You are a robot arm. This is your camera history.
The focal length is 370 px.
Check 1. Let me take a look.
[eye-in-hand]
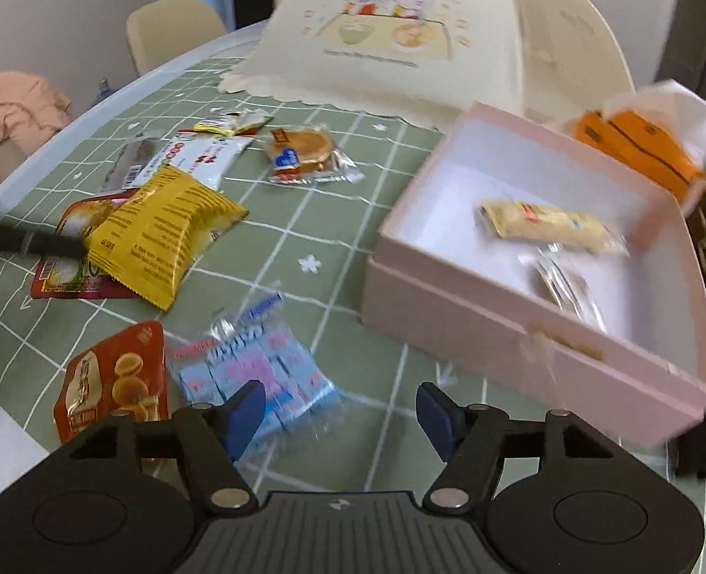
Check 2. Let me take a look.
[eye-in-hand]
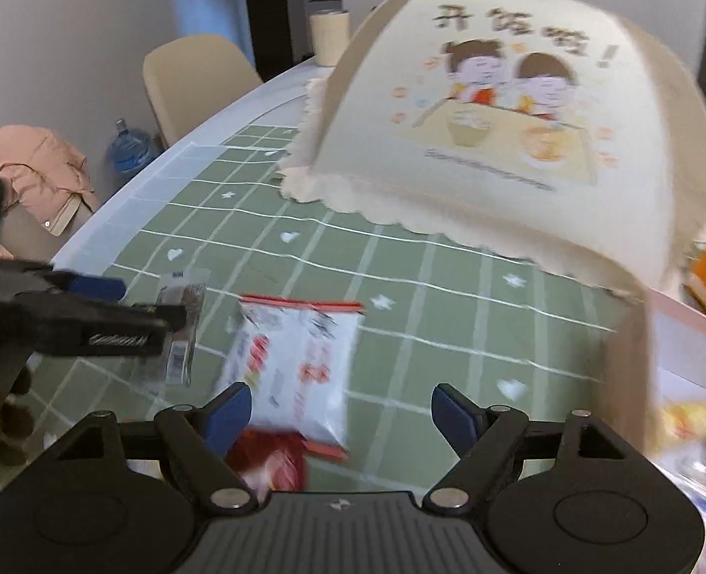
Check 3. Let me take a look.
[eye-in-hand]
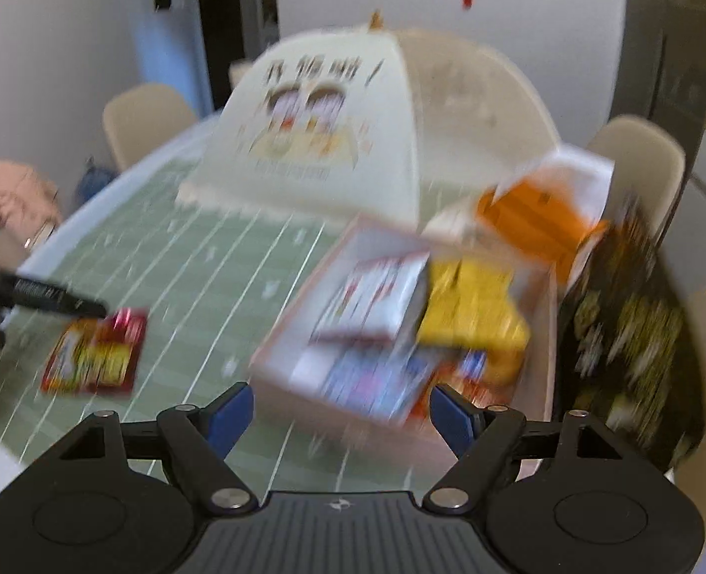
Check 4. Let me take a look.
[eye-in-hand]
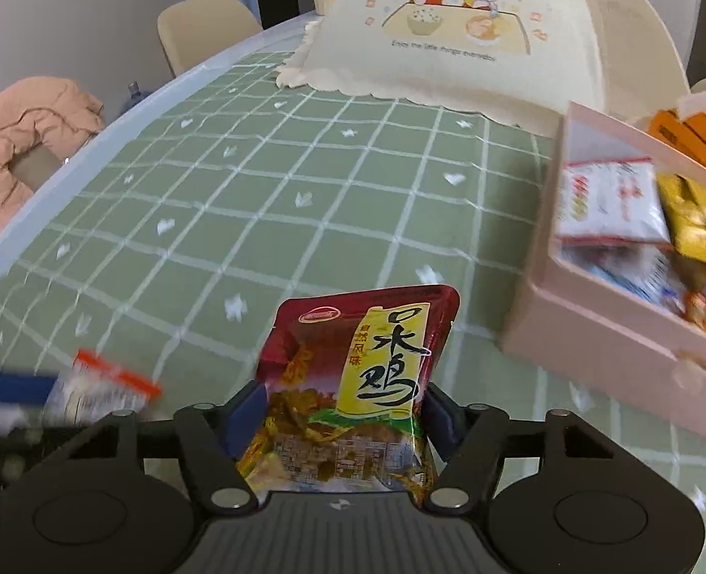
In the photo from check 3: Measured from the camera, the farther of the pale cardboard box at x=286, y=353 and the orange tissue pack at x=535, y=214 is the orange tissue pack.
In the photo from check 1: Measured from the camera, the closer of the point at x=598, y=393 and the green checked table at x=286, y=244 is the point at x=598, y=393.
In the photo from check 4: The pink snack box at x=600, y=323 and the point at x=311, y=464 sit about 123 millimeters from each other.
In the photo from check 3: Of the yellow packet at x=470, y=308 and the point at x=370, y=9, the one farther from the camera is the point at x=370, y=9.
